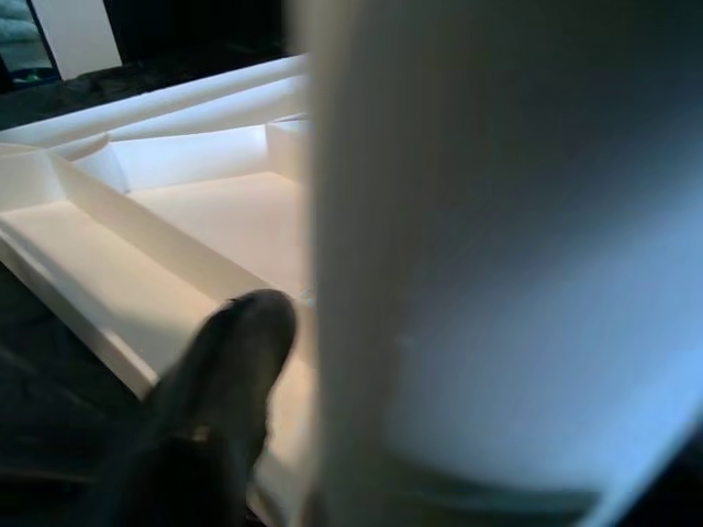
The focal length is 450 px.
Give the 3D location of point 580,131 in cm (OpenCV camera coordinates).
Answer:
(3.5, -1.9, 6.7)

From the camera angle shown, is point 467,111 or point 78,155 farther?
point 78,155

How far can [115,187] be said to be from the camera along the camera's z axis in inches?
11.22

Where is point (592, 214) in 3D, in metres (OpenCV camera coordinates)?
(0.038, -0.007, 0.069)

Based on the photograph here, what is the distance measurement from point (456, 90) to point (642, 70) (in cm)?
2.6

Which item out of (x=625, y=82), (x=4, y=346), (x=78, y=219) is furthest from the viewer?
(x=78, y=219)

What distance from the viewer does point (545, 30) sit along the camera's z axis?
0.066 metres

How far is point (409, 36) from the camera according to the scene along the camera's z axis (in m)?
0.078

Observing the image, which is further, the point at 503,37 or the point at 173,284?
the point at 173,284

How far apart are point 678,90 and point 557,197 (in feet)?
0.072

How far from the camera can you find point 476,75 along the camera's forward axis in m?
0.071

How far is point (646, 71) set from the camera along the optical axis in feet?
0.212

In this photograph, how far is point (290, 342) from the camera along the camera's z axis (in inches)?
3.44

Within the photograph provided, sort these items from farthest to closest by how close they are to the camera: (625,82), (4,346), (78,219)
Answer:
(78,219)
(4,346)
(625,82)

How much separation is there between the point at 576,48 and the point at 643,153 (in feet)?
0.061

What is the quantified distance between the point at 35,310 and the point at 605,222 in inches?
9.36

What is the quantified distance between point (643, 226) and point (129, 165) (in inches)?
12.05

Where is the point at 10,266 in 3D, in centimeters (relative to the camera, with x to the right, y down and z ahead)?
(-17.5, 0.4, 22.8)

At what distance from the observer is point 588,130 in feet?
0.219

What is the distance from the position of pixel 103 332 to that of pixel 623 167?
0.168 m

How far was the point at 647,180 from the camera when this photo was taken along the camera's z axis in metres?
0.067

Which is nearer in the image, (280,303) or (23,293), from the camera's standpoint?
(280,303)

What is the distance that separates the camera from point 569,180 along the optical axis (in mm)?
68
